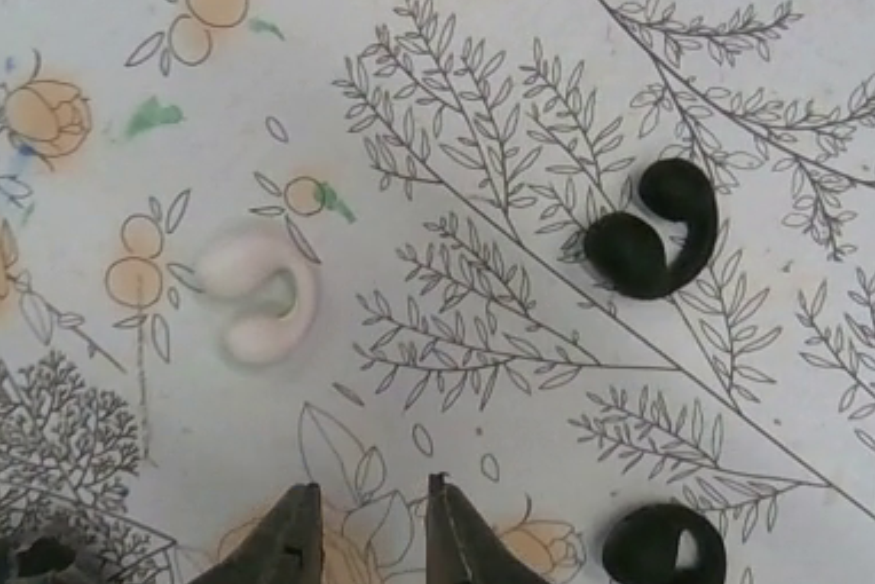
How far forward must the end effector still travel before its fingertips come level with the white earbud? 6.2 centimetres.
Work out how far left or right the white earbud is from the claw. Left 2.9 centimetres.
